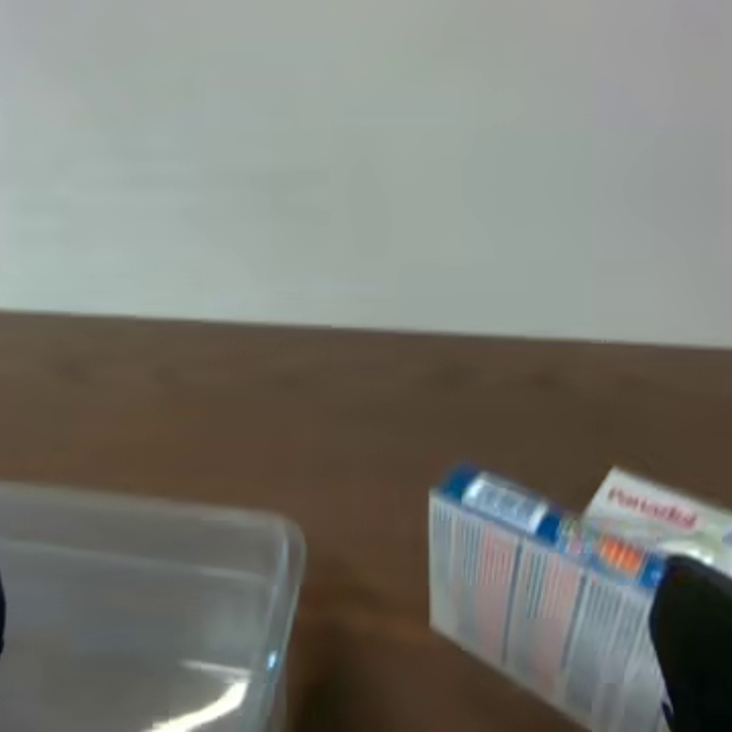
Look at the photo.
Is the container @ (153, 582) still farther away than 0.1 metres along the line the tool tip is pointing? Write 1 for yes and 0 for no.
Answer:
1
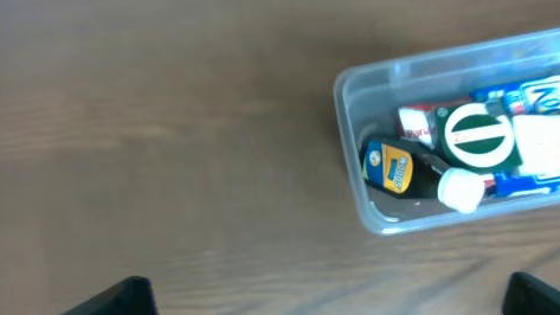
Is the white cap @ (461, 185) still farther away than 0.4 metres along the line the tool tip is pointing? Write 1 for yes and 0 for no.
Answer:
0
